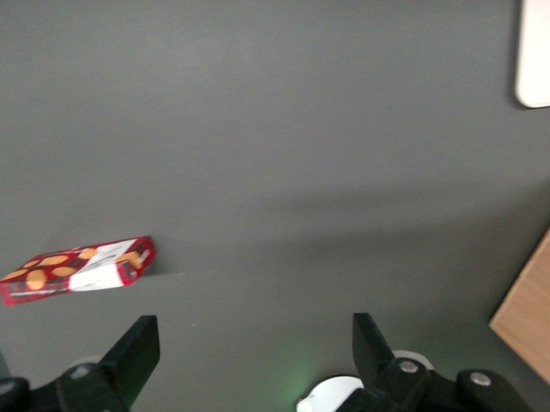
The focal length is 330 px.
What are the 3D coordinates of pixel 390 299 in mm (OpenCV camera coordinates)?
(220, 174, 645)

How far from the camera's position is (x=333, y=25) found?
504 mm

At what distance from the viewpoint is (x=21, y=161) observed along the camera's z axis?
1.838ft

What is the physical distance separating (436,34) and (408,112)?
12.0 cm

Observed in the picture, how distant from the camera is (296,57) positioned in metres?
0.517

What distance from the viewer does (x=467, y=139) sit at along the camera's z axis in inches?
21.90

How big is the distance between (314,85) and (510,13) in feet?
1.012

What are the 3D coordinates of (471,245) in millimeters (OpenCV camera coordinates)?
(358, 64, 612)

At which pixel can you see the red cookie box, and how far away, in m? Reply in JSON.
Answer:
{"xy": [77, 268], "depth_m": 0.522}

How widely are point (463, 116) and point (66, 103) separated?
2.121 feet

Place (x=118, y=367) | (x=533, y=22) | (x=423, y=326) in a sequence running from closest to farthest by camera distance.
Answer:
(x=118, y=367) < (x=533, y=22) < (x=423, y=326)

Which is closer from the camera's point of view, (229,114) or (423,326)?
(229,114)

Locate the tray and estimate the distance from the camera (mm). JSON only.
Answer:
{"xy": [534, 51], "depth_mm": 517}

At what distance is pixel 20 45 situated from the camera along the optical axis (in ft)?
1.669

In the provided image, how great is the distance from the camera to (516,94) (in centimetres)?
53.5

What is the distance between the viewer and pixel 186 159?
0.562 m

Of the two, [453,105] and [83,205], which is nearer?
[453,105]

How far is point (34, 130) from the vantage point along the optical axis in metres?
0.545

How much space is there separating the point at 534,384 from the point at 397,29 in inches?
30.21
